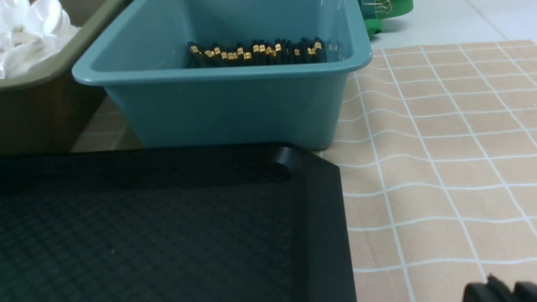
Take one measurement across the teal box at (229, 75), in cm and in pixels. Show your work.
Real size ≈ 20.1 cm
Endpoints: (73, 75), (347, 75)
Size in pixels = 347 - 73 = 274 px
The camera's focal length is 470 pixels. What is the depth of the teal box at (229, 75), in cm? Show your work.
Distance = focal length * real size / size in pixels = 470 * 20.1 / 274 = 34.5 cm
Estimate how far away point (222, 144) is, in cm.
39.3
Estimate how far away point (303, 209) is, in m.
0.303
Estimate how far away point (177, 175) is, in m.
0.383
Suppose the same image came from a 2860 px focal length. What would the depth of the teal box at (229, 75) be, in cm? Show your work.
Distance = focal length * real size / size in pixels = 2860 * 20.1 / 274 = 209.8 cm
